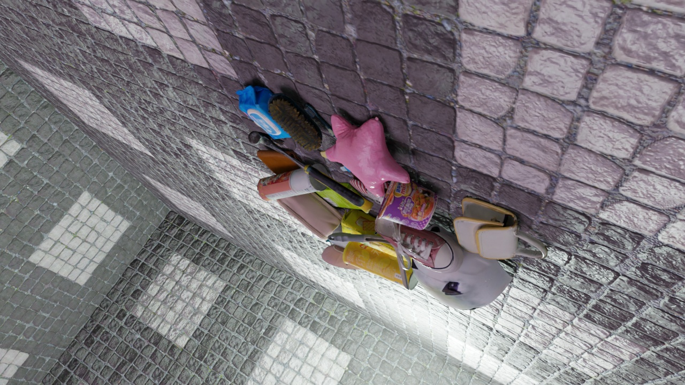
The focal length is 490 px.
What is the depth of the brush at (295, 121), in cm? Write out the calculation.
Edge pixels: (271, 96), (321, 146)
Real size across the line of sight ≈ 14.7 cm
Size in the image = √((321 − 271)² + (146 − 96)²) = 71 px
Distance = focal length × real size ÷ size in the image = 490 × 14.7 ÷ 71 = 101.5 cm
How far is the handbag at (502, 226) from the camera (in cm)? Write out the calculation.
Edge pixels: (454, 218), (546, 257)
Real size across the line of sight ≈ 19.9 cm
Size in the image = √((546 − 454)² + (257 − 218)²) = 100 px
Distance = focal length × real size ÷ size in the image = 490 × 19.9 ÷ 100 = 97.5 cm
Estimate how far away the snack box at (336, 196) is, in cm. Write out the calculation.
Edge pixels: (316, 192), (360, 208)
Real size across the line of sight ≈ 12.7 cm
Size in the image = √((360 − 316)² + (208 − 192)²) = 47 px
Distance = focal length × real size ÷ size in the image = 490 × 12.7 ÷ 47 = 132.4 cm
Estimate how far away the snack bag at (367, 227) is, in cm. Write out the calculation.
Edge pixels: (340, 225), (396, 254)
Real size across the line of sight ≈ 17.9 cm
Size in the image = √((396 − 340)² + (254 − 225)²) = 63 px
Distance = focal length × real size ÷ size in the image = 490 × 17.9 ÷ 63 = 139.2 cm
